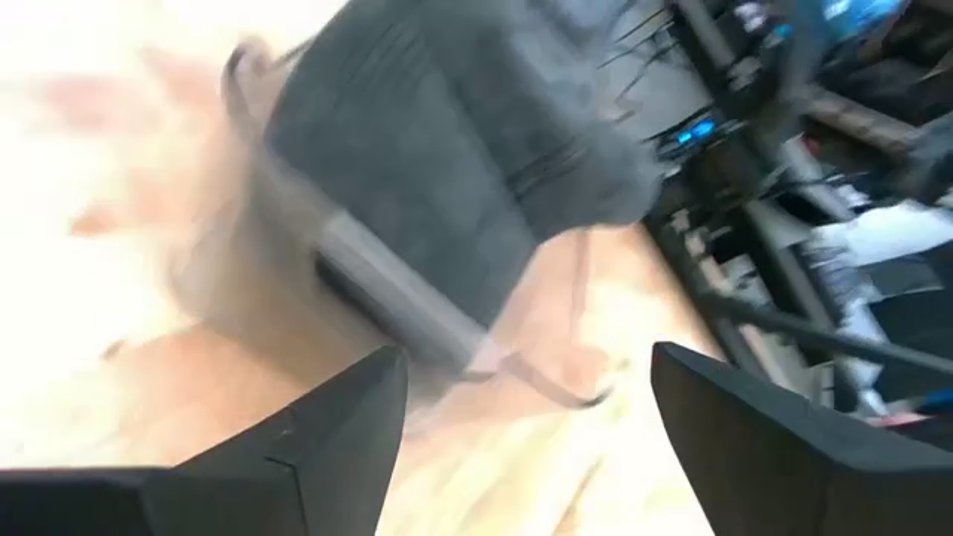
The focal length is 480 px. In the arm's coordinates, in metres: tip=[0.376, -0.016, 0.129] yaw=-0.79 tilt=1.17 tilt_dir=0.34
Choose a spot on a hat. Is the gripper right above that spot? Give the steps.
Hat: at (445, 134)
Where the gripper would land: (256, 469)
Gap right in the picture: about -0.003 m
Gap up in the picture: about 0.103 m
Picture right, in the arm's axes = (cos(yaw), sin(yaw)) = (cos(-0.79), sin(-0.79)) = (0.704, -0.710)
Picture up, in the arm's axes = (-sin(yaw), cos(yaw)) = (0.710, 0.704)
Move = gap right * picture right + gap up * picture up = -0.003 * (0.704, -0.710) + 0.103 * (0.710, 0.704) = (0.071, 0.075) m
New position = tip + move = (0.376, -0.016) + (0.071, 0.075) = (0.447, 0.059) m
Length of the move = sqrt(0.071^2 + 0.075^2) = 0.103 m
Lined up (within 0.02 m)? 0.103 >= 0.02, so no
